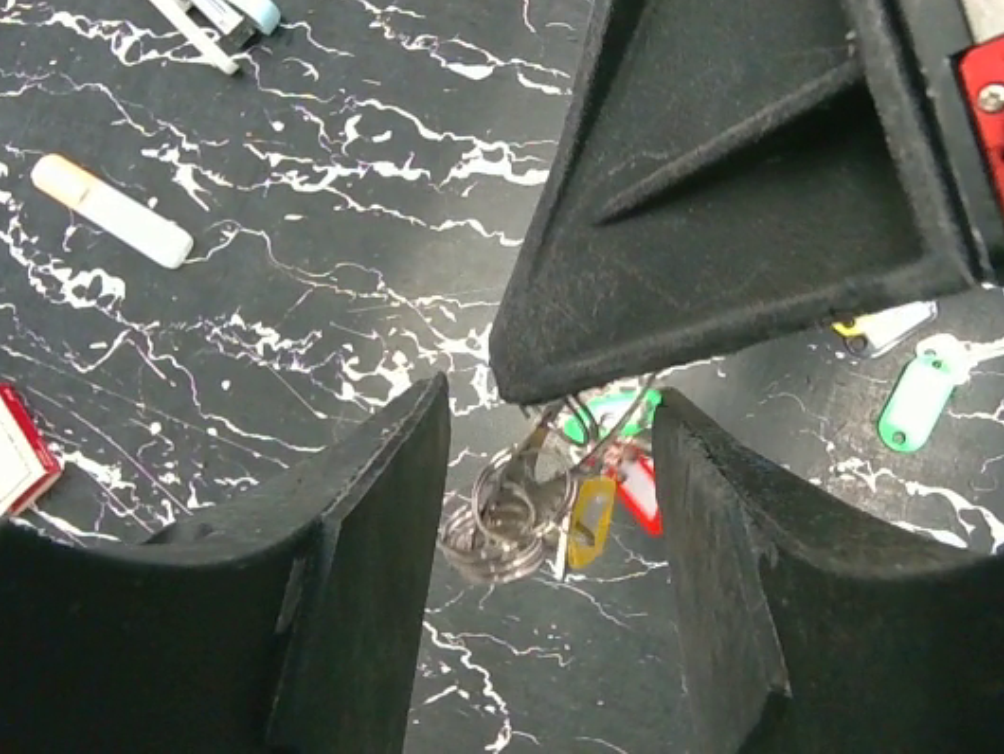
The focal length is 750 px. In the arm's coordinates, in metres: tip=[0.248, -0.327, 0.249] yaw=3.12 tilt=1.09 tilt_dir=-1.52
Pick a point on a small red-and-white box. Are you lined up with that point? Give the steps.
Small red-and-white box: pixel (2, 449)
Going straight down, the gripper lands at: (541, 398)
Offset right in the image ≈ -0.348 m
Offset up in the image ≈ -0.009 m
Image right, in the arm's axes = (cos(yaw), sin(yaw)) = (cos(3.12), sin(3.12)) = (-1.000, 0.022)
Image up, in the arm's axes = (-sin(yaw), cos(yaw)) = (-0.022, -1.000)
Move = offset right × image right + offset up × image up = -0.348 × (-1.000, 0.022) + (-0.009) × (-0.022, -1.000) = (0.348, 0.001) m
Goal = tip + move = (0.248, -0.327) + (0.348, 0.001) = (0.596, -0.326) m
Length of the move = √(0.348² + 0.001²) = 0.348 m
Lined up (within 0.02 m)? 0.348 ≥ 0.02, so no
